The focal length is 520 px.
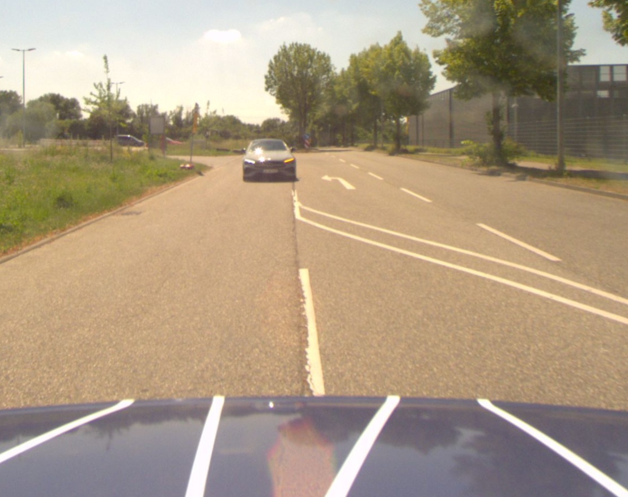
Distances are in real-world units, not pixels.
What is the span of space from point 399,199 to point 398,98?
2445cm

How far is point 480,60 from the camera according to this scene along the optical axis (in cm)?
1965

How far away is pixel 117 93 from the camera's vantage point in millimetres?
20071

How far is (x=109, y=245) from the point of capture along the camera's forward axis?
791 centimetres

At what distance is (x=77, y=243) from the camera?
26.3 feet

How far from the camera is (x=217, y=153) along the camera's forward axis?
129ft

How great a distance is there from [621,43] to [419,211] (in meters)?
5.98

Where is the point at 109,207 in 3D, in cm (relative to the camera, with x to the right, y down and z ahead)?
(-451, -84, 1077)

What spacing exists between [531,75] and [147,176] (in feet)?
44.8

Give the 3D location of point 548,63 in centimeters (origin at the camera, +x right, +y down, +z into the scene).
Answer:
(762, -624, 1803)

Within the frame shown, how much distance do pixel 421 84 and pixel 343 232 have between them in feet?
98.8

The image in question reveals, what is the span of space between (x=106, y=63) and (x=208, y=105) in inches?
1052

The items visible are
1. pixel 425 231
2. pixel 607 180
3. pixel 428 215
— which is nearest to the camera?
pixel 425 231

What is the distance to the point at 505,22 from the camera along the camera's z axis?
691 inches

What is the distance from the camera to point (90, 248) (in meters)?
7.66

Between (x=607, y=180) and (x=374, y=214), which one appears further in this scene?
(x=607, y=180)

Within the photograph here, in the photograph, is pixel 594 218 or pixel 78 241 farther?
pixel 594 218

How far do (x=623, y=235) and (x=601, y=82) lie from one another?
44.1 meters

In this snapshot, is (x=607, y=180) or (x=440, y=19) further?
(x=440, y=19)

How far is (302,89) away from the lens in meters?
51.4

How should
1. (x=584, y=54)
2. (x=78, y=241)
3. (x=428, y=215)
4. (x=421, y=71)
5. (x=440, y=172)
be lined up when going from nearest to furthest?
(x=78, y=241) → (x=428, y=215) → (x=584, y=54) → (x=440, y=172) → (x=421, y=71)

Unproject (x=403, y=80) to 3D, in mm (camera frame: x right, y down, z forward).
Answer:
(5778, -11303, 34899)

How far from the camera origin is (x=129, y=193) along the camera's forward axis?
12871 mm
